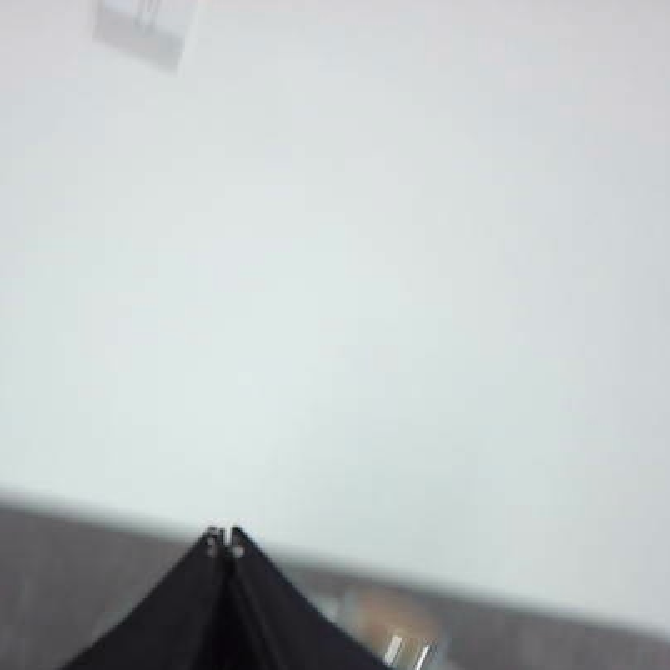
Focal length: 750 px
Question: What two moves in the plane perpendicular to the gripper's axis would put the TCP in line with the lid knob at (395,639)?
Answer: 7.3 centimetres to the right, then 13.8 centimetres down

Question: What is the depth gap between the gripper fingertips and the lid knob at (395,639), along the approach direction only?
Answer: 15.3 centimetres

